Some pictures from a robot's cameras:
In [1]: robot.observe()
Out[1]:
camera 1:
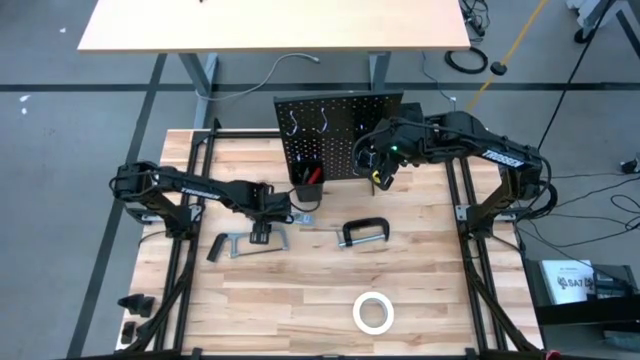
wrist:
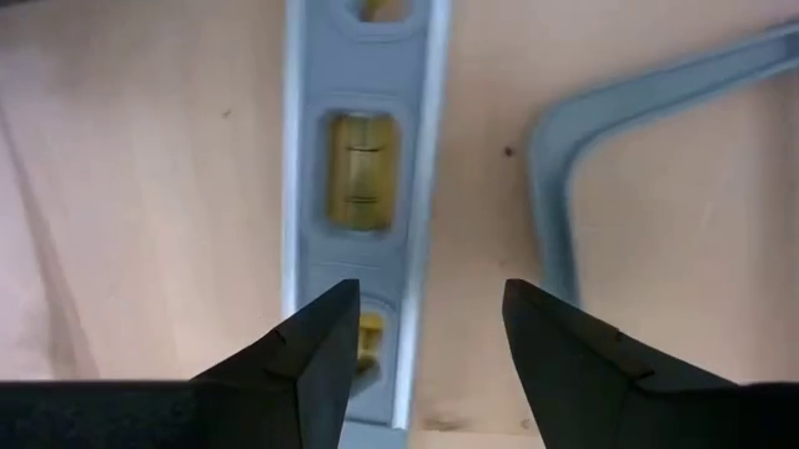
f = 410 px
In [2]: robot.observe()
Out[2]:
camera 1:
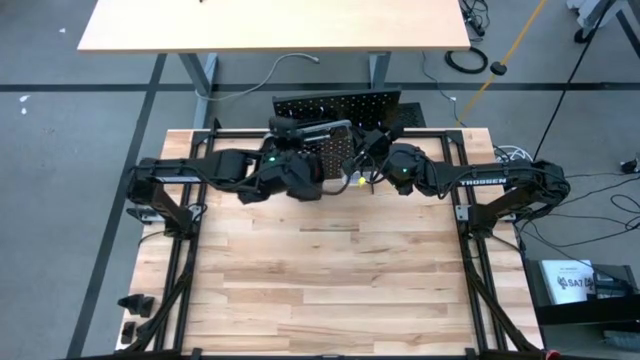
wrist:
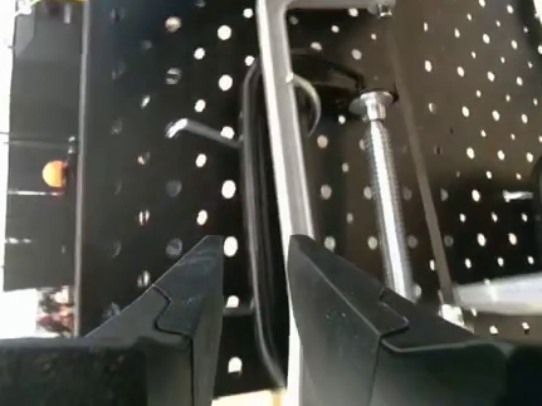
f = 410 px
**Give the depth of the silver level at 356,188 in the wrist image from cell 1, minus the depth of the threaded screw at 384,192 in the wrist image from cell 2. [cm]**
-7.3 cm

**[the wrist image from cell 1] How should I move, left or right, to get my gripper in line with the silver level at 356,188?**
left

